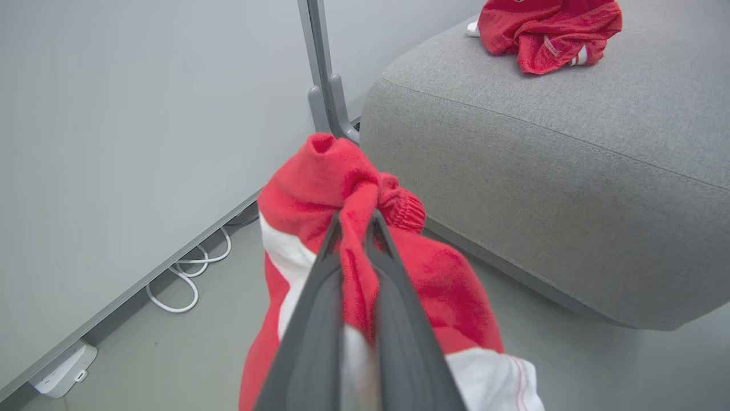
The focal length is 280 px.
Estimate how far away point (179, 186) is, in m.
0.512
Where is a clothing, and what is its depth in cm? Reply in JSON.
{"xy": [556, 32], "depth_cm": 35.0}
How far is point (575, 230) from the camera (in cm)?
33.2
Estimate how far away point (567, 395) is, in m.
0.402
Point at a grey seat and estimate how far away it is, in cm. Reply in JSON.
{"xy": [563, 164], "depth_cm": 31.4}
